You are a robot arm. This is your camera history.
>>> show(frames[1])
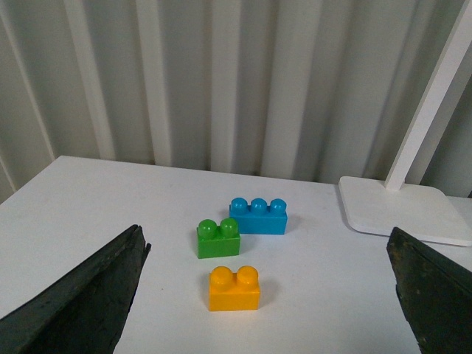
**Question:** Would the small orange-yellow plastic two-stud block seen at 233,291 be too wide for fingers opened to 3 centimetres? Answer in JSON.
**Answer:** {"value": true}

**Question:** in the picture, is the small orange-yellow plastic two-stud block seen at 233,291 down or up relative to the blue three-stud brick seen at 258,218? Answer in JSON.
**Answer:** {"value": "down"}

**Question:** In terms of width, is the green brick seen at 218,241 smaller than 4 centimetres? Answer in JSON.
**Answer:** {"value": false}

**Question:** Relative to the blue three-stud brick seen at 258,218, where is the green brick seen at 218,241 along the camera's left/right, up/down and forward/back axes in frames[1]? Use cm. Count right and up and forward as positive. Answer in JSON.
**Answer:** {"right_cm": -6.3, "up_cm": -2.9, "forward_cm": -4.6}

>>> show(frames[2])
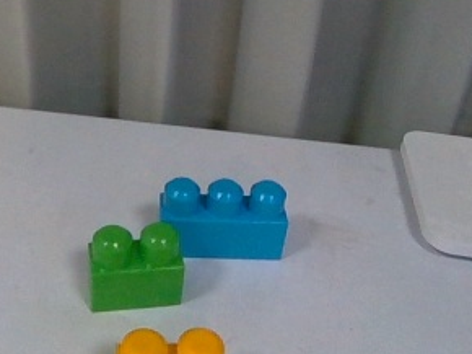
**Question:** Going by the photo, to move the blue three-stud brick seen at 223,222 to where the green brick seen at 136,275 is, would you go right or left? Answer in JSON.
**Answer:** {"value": "left"}

